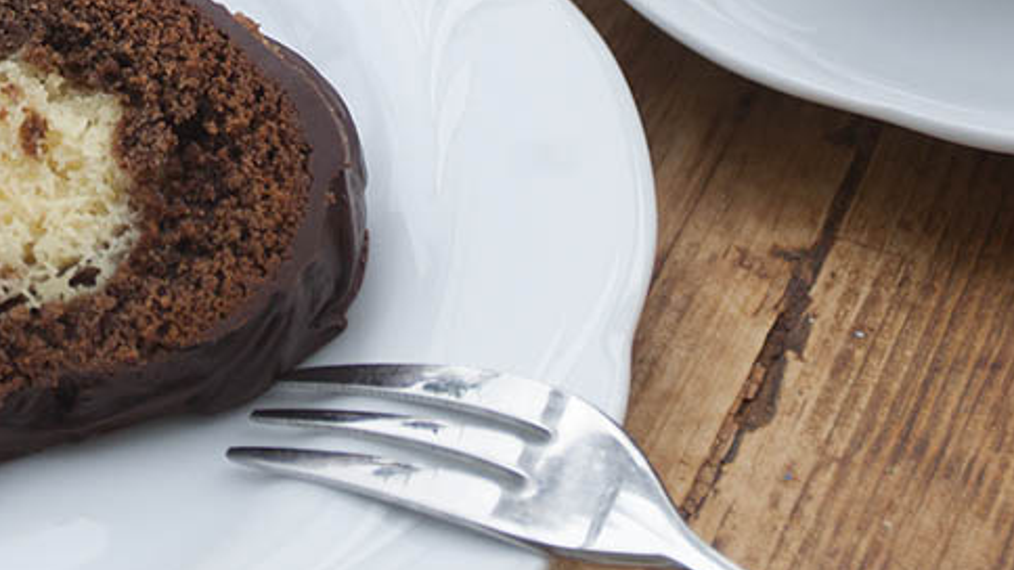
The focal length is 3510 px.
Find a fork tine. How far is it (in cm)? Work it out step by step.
Location: (388, 485)
Edges: (229, 449), (533, 545)
Size in pixels = sqrt((533 - 229)^2 + (545 - 449)^2) = 319 px
Real size ≈ 3.5 cm
Distance from the camera = focal length * real size / size in pixels = 3510 * 3.5 / 319 = 38.5 cm
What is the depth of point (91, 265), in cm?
40.8
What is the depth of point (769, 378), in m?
0.418
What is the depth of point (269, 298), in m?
0.396
